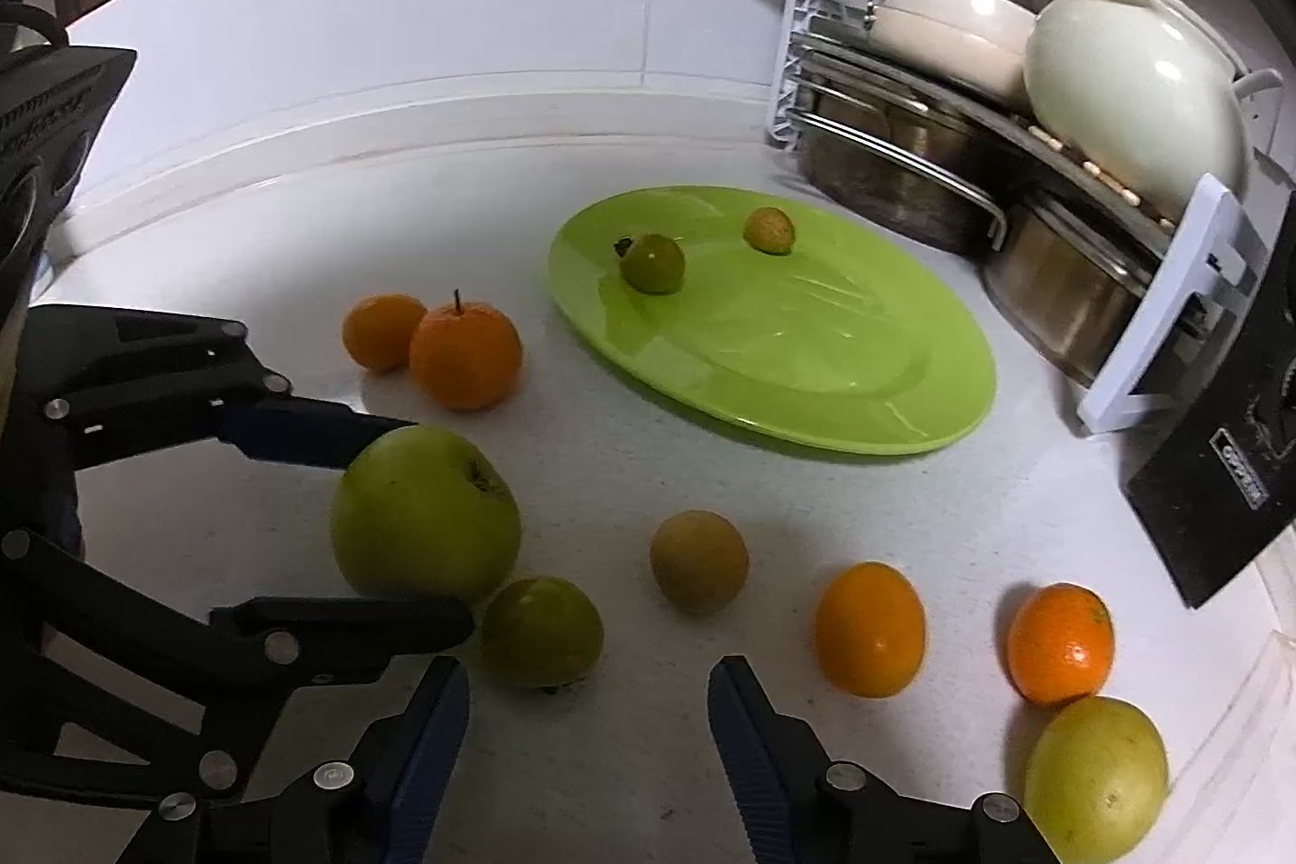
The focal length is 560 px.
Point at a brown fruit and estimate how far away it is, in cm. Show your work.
Position in the image: (700, 562)
Edge pixels: (678, 514), (721, 610)
Apparent span = sqrt((721 - 678)^2 + (610 - 514)^2) = 105 px
Real span: about 2.8 cm
Distance from the camera = focal length * real span / apparent span = 560 * 2.8 / 105 = 14.9 cm
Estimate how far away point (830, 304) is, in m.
0.25
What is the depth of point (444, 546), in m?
0.12
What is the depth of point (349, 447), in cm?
14.3
